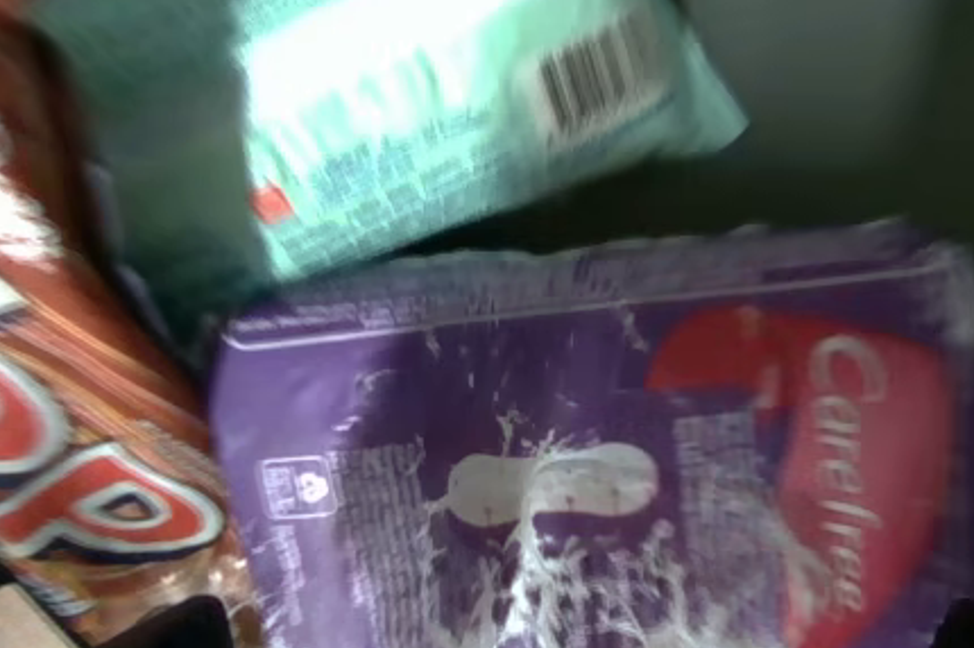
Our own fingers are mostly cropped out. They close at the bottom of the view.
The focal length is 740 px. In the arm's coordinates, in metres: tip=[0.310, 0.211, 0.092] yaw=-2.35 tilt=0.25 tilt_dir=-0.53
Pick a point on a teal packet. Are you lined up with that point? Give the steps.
Teal packet: pixel (336, 109)
Where the gripper would land: (578, 570)
Error right in the image: about -0.040 m
Error up in the image: about 0.070 m
Image right, in the arm's axes = (cos(yaw), sin(yaw)) = (cos(-2.35), sin(-2.35)) = (-0.703, -0.711)
Image up, in the arm's axes = (-sin(yaw), cos(yaw)) = (0.711, -0.703)
Move = error right * image right + error up * image up = -0.040 * (-0.703, -0.711) + 0.070 * (0.711, -0.703) = (0.078, -0.021) m
Goal = tip + move = (0.310, 0.211) + (0.078, -0.021) = (0.388, 0.190) m
Length of the move = sqrt(0.078^2 + (-0.021)^2) = 0.081 m
Lined up (within 0.02 m)? 0.081 >= 0.02, so no
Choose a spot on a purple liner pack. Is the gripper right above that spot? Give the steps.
Purple liner pack: pixel (608, 461)
Where the gripper would land: (578, 570)
Error right in the image: about 0.004 m
Error up in the image: about 0.018 m
Image right, in the arm's axes = (cos(yaw), sin(yaw)) = (cos(-2.35), sin(-2.35)) = (-0.703, -0.711)
Image up, in the arm's axes = (-sin(yaw), cos(yaw)) = (0.711, -0.703)
Move = error right * image right + error up * image up = 0.004 * (-0.703, -0.711) + 0.018 * (0.711, -0.703) = (0.010, -0.015) m
Goal = tip + move = (0.310, 0.211) + (0.010, -0.015) = (0.320, 0.196) m
Length of the move = sqrt(0.010^2 + (-0.015)^2) = 0.018 m
Lined up (within 0.02 m)? 0.018 < 0.02, so yes
